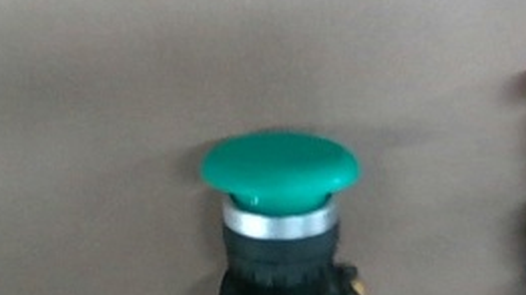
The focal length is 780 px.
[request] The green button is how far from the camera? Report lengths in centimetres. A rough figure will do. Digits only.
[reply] 18
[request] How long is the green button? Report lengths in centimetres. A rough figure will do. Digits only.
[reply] 4
